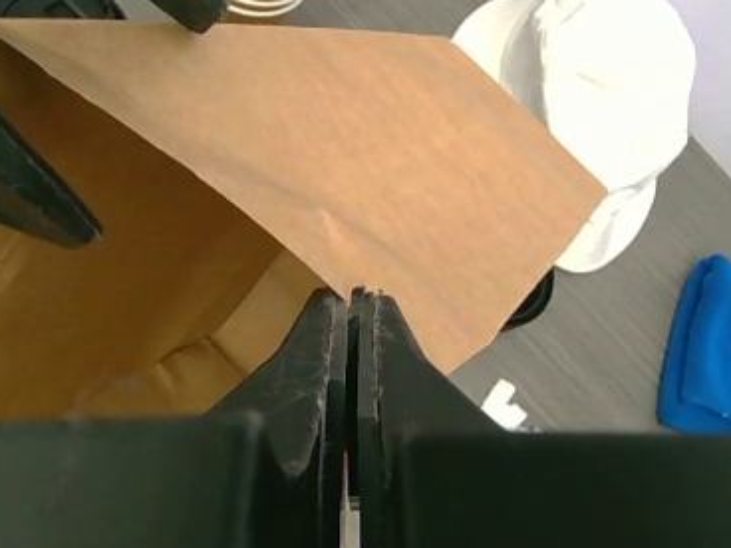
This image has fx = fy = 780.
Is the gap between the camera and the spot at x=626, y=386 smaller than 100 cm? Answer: Yes
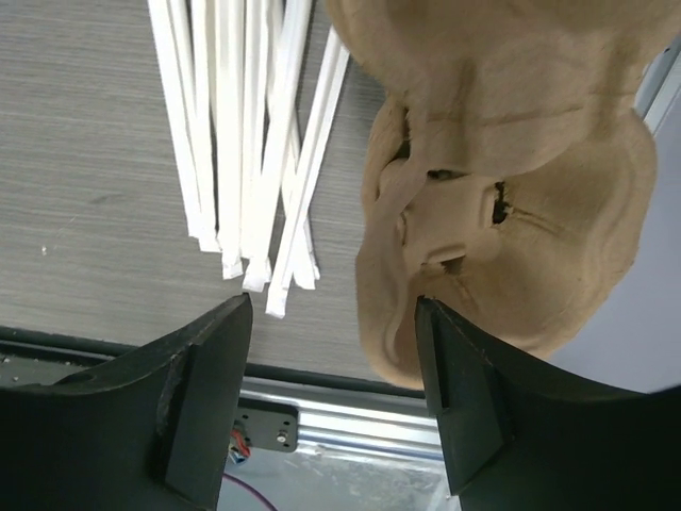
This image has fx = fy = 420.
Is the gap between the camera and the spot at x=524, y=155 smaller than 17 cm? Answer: Yes
